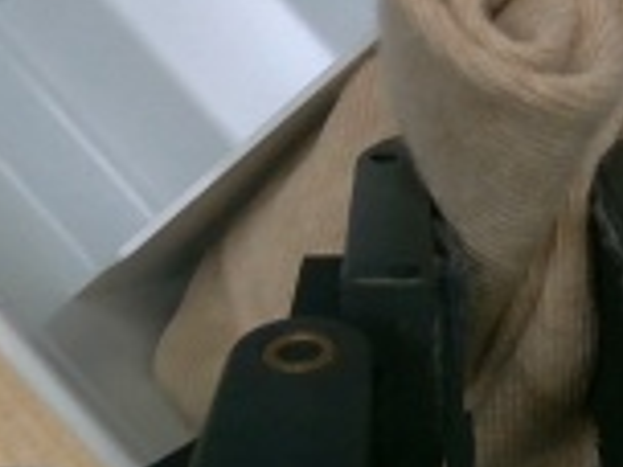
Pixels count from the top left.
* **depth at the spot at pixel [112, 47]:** 17.1 cm
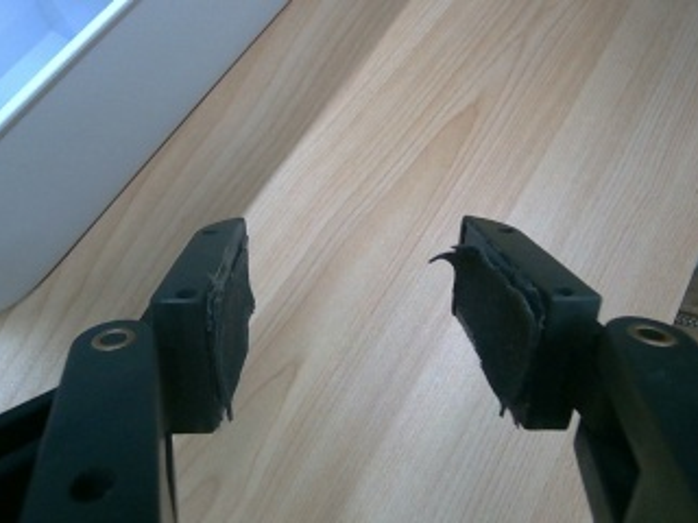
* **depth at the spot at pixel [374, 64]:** 22.1 cm
